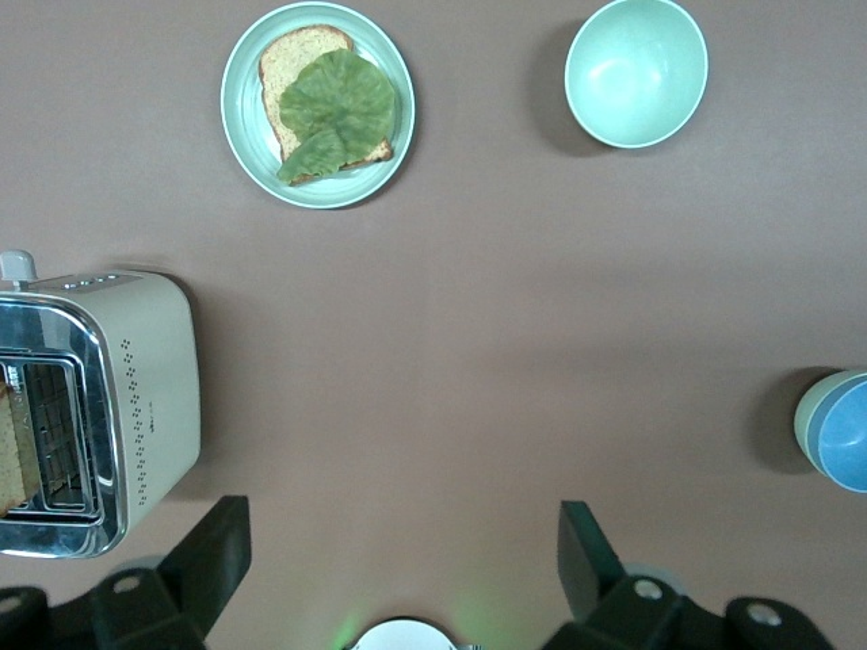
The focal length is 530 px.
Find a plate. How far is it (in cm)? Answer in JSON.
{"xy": [254, 145], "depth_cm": 55.4}
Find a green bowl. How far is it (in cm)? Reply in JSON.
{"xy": [637, 61], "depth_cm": 52.9}
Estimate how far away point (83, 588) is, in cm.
70.0
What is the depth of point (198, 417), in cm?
61.8
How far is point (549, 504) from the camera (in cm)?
66.0
